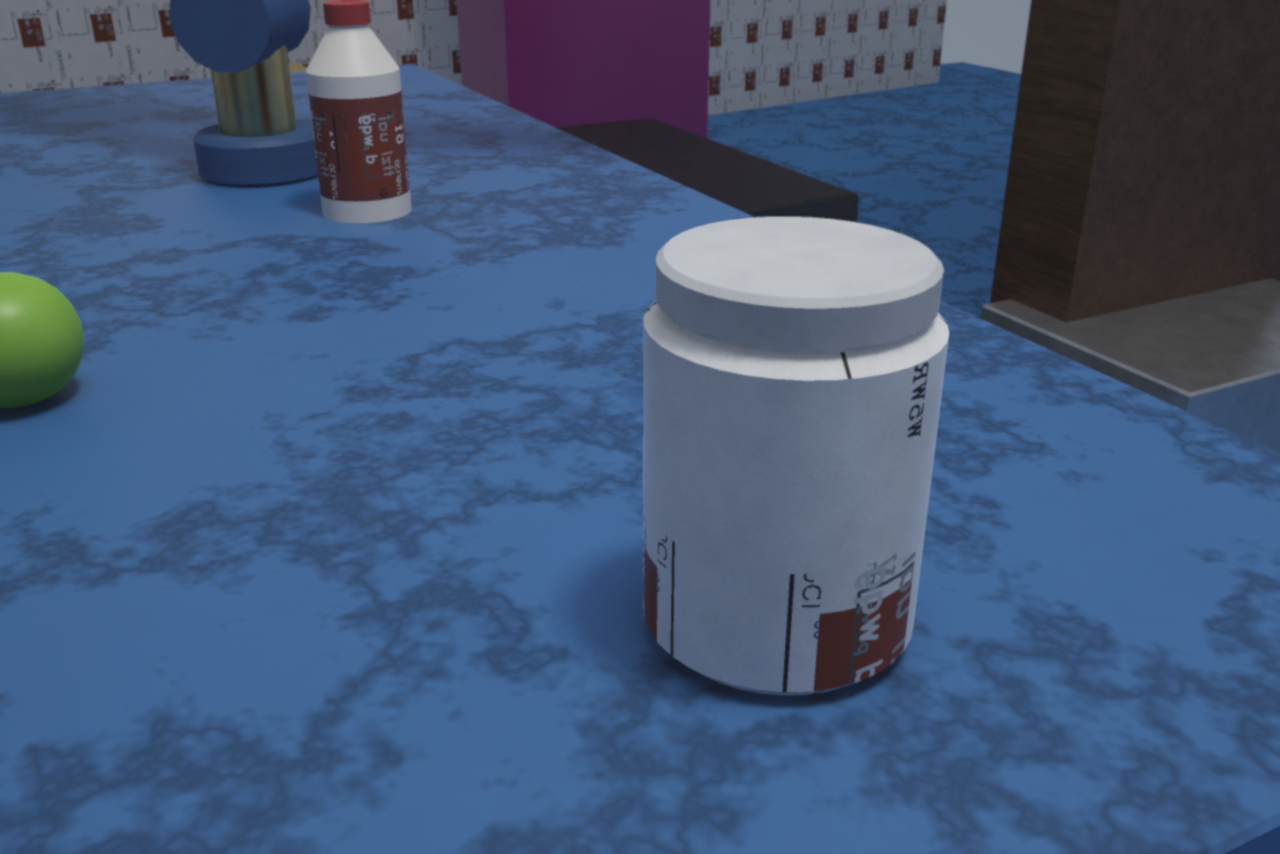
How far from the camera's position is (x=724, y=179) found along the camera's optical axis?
180.0cm

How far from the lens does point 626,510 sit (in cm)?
44.6

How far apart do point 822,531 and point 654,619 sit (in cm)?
7.0

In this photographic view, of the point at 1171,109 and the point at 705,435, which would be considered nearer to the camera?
the point at 705,435

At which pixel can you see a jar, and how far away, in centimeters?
[789,448], 30.5 centimeters

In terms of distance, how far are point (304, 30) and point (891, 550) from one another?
2.482ft

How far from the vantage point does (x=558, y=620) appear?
14.99 inches

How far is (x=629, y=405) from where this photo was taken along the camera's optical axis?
0.533 m

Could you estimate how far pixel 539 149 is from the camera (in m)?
1.016

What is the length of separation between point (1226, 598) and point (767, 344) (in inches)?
8.09

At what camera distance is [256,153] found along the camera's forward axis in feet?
2.887

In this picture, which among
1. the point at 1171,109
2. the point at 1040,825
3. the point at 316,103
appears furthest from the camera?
the point at 1171,109

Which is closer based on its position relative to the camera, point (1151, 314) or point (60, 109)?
point (60, 109)

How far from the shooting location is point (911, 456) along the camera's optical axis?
0.319 metres

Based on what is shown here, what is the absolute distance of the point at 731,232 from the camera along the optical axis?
13.57 inches

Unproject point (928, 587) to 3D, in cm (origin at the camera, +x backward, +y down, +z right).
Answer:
(-39.8, 5.5, 9.8)

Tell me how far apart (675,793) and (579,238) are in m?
0.516

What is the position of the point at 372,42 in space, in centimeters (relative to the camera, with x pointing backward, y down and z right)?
(-77.6, -25.5, -17.7)
